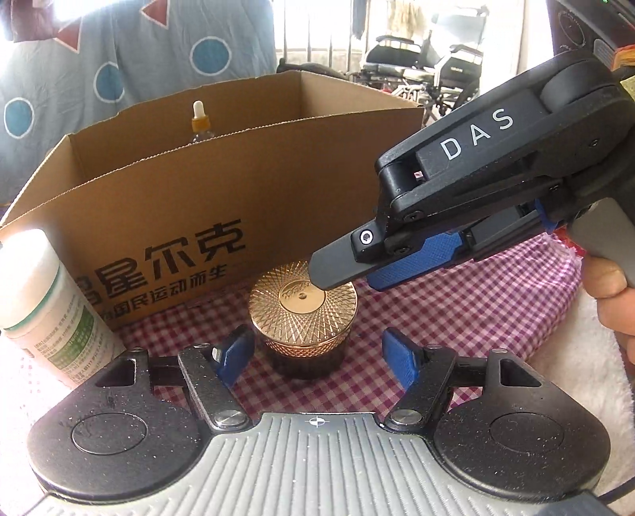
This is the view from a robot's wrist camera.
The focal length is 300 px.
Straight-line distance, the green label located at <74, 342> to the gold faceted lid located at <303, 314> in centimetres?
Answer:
Roughly 11.2 cm.
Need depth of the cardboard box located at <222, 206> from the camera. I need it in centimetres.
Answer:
Roughly 16.3 cm.
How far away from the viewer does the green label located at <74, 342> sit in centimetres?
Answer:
Roughly 10.0 cm.
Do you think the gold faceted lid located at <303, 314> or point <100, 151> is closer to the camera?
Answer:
The gold faceted lid located at <303, 314>.
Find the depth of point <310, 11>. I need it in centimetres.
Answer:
Roughly 120.8 cm.
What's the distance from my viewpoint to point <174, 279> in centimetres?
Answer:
Roughly 17.5 cm.
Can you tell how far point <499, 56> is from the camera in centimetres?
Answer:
Roughly 75.2 cm.
